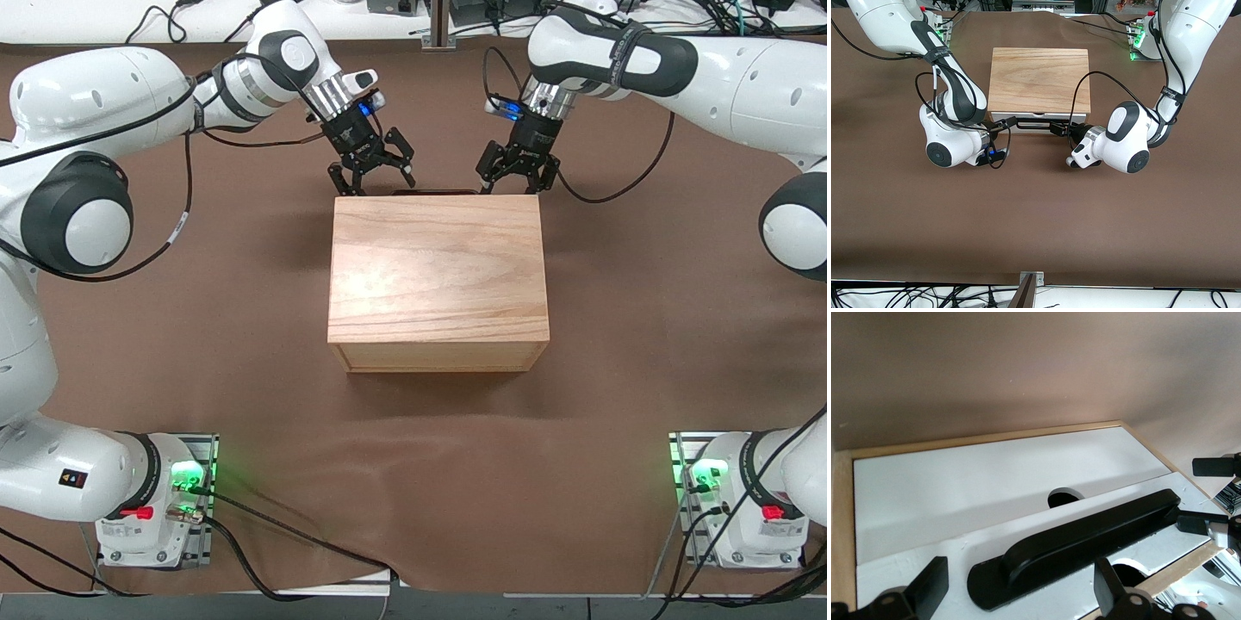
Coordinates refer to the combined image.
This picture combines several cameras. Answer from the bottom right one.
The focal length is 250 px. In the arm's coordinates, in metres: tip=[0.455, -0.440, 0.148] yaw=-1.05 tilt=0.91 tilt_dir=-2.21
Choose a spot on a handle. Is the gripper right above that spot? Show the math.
Handle: pixel (1080, 547)
Where the gripper would land: (956, 425)
Error right in the image ≈ 0.043 m
Error up in the image ≈ -0.009 m
Image right, in the arm's axes = (cos(yaw), sin(yaw)) = (cos(-1.05), sin(-1.05)) = (0.498, -0.867)
Image up, in the arm's axes = (-sin(yaw), cos(yaw)) = (0.867, 0.498)
Move = error right × image right + error up × image up = 0.043 × (0.498, -0.867) + (-0.009) × (0.867, 0.498) = (0.014, -0.042) m
New position = tip + move = (0.455, -0.440) + (0.014, -0.042) = (0.469, -0.482) m
Distance to move = √(0.014² + (-0.042)²) = 0.044 m
Lined up (within 0.02 m)? 0.044 ≥ 0.02, so no
